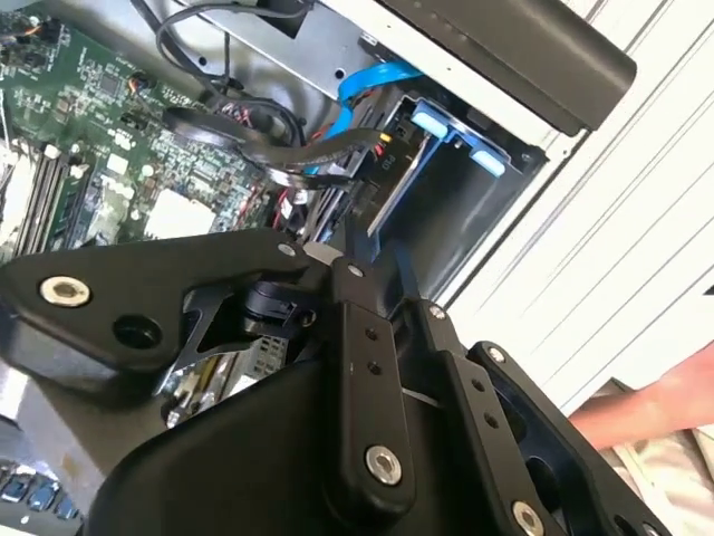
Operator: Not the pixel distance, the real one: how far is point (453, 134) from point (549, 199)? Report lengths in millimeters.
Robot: 185 millimetres
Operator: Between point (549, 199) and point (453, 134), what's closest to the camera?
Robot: point (453, 134)
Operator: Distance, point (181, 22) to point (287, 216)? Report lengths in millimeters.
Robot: 158 millimetres
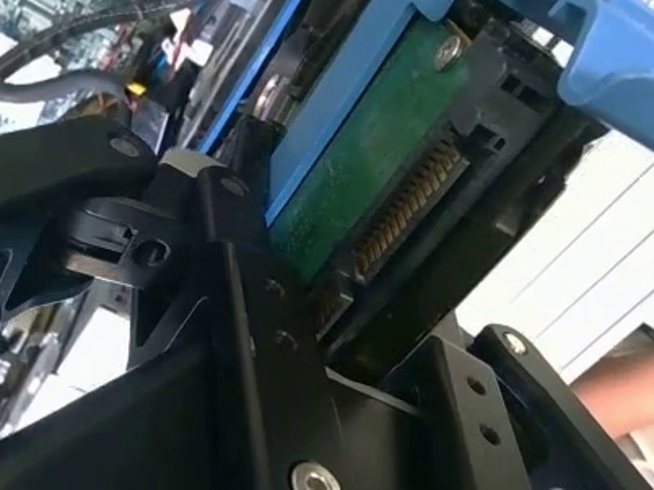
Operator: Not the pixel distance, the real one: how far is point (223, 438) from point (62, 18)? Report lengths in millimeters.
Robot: 307 millimetres
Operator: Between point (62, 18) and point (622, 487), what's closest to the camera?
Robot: point (622, 487)
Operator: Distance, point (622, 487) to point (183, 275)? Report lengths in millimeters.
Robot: 75 millimetres
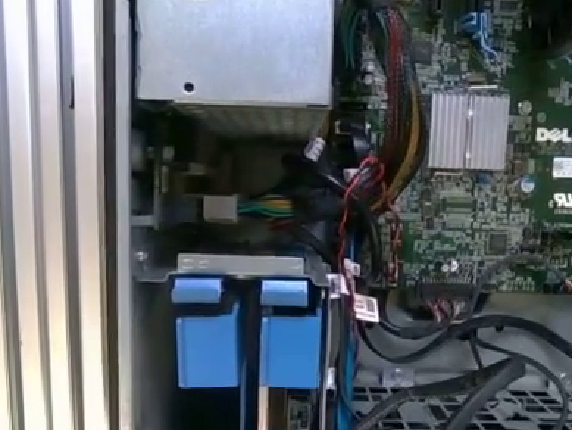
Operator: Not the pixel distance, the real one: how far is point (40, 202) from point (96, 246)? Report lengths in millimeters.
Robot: 41 millimetres
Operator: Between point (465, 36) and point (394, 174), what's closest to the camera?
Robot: point (394, 174)
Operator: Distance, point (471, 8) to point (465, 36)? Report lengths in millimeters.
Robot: 15 millimetres
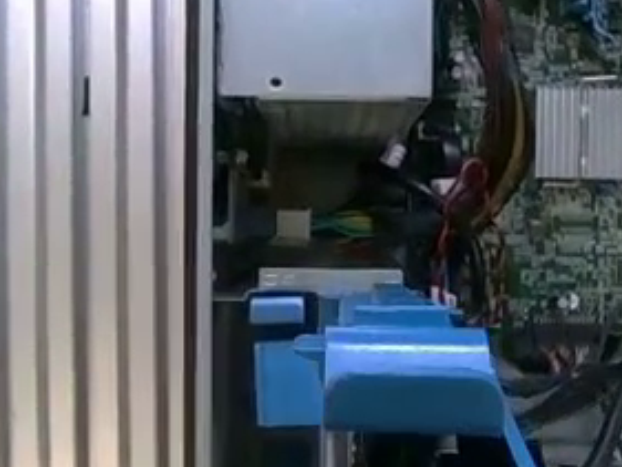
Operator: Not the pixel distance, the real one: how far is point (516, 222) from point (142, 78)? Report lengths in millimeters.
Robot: 187 millimetres
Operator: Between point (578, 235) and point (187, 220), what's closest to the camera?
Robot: point (187, 220)
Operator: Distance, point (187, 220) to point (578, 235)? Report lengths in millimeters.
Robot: 219 millimetres
